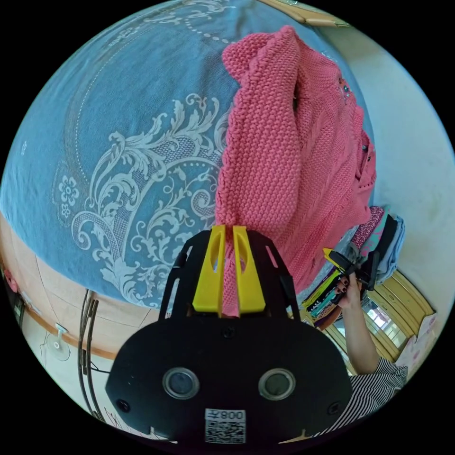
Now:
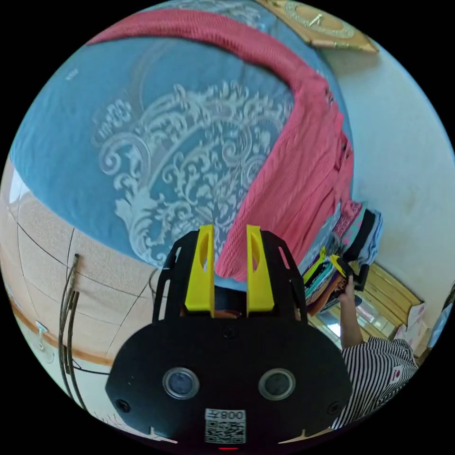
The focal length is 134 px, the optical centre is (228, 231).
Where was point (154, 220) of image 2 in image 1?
[137, 281]
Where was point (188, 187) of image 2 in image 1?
[161, 252]
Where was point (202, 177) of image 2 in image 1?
[173, 239]
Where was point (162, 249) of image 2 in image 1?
[152, 300]
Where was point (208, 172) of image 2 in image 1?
[180, 232]
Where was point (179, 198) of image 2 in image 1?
[154, 262]
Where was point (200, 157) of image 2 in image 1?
[165, 219]
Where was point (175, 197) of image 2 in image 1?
[151, 262]
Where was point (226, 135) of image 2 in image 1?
[192, 182]
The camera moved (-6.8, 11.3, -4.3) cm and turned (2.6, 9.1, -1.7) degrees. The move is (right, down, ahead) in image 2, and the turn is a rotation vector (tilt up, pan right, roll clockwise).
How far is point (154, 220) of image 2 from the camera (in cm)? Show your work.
Match in image 1: (137, 281)
Lens distortion: too large to triangulate
Estimated depth ≈ 21.0 cm
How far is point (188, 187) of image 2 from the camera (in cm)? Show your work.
Match in image 1: (161, 252)
Lens distortion: too large to triangulate
Estimated depth ≈ 21.9 cm
